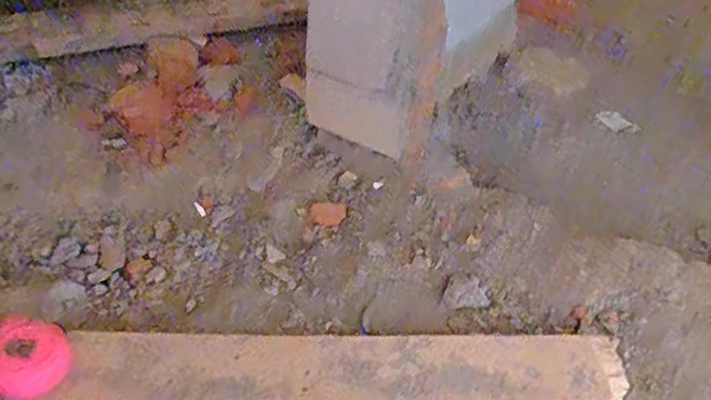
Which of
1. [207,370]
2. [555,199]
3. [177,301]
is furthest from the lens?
[555,199]

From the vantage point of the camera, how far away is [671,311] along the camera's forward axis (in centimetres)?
79.2

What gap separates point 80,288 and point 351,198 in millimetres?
405

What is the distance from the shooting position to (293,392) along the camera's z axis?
2.077 ft

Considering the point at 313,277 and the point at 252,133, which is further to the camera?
the point at 252,133

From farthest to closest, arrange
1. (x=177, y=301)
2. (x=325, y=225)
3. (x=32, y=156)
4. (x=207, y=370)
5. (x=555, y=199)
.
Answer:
(x=555, y=199), (x=325, y=225), (x=177, y=301), (x=207, y=370), (x=32, y=156)

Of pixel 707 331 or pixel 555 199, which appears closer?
pixel 707 331

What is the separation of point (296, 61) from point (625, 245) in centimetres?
56.4

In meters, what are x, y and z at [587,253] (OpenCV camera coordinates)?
(0.344, 0.080, 0.862)

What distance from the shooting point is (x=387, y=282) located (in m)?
0.779

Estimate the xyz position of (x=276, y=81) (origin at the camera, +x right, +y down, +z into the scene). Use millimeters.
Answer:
(-118, -176, 867)

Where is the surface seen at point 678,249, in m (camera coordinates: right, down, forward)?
(0.487, 0.074, 0.878)

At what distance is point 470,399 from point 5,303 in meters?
0.565

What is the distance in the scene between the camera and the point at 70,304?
2.228 ft

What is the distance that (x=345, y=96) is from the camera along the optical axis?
91.5cm

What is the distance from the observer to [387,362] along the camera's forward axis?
0.670m

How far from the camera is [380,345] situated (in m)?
0.686

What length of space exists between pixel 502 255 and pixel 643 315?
0.201m

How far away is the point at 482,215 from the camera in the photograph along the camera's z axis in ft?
2.999

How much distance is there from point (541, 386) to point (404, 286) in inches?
8.24

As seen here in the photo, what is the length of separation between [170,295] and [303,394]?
220 millimetres

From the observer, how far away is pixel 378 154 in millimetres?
957
